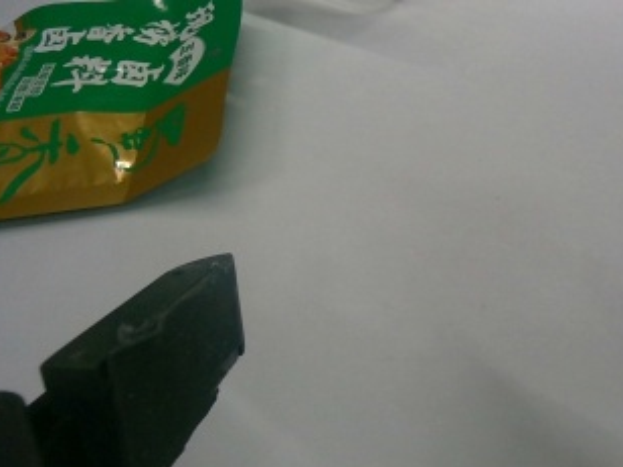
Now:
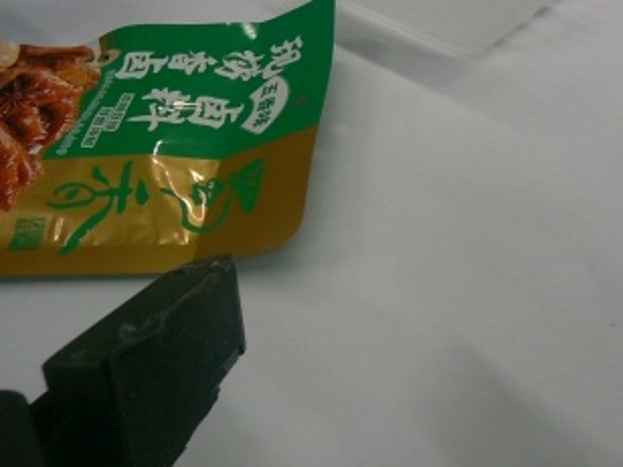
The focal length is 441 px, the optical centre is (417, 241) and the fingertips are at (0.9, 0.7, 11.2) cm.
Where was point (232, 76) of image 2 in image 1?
[151, 42]
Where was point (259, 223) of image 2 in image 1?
[184, 150]
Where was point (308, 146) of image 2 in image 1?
[221, 85]
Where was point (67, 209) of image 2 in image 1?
[0, 165]
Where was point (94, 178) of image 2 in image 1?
[23, 137]
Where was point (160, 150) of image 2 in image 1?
[87, 108]
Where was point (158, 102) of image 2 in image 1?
[80, 68]
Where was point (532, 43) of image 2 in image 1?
out of view
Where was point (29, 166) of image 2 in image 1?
out of view
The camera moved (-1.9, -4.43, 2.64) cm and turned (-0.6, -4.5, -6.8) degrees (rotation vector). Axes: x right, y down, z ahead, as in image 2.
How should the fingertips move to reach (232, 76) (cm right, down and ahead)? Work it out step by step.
In image 1: (151, 42)
Lens distortion: small
Corrected for the turn = (151, 42) rotated by (0.6, 4.5, 6.8) degrees = (219, 18)
Shift in y = 18 - 76 = -58 px
Pixels from centre = 18 - 241 = -223 px
Depth = (focal length · move down - pixels from centre · move ahead) / shift = (441 · (-4.43) - (-223) · 2.64) / (-58) = (-1953.63 - (-588.72)) / (-58) = -1364.91 / (-58) = 23.5 cm
Right of the camera ≈ -9.9 cm
Down from the camera ≈ -8.9 cm
Offset = (right, down, depth) - fingertips = (-9.9, -8.9, 23.5) - (0.9, 0.7, 11.2) = (-10.8, -9.6, 12.3) cm
Between the fingers? no
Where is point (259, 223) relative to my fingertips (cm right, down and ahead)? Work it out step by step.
In image 1: (184, 150)
Lens distortion: small
Corrected for the turn = (184, 150) rotated by (0.6, 4.5, 6.8) degrees = (238, 124)
Shift in y = 124 - 223 = -99 px
Pixels from centre = 124 - 241 = -117 px
Depth = (focal length · move down - pixels from centre · move ahead) / shift = (441 · (-4.43) - (-117) · 2.64) / (-99) = (-1953.63 - (-308.88)) / (-99) = -1644.75 / (-99) = 16.6 cm
Right of the camera = (x - centre x) · depth / focal length = (259 - 417) · 16.6 / 441 = -5.9 cm
Down from the camera = (y - centre y) · depth / focal length = (223 - 241) · 16.6 / 441 = -0.7 cm
Offset = (right, down, depth) - fingertips = (-5.9, -0.7, 16.6) - (0.9, 0.7, 11.2) = (-6.8, -1.4, 5.4) cm
Between the fingers? no
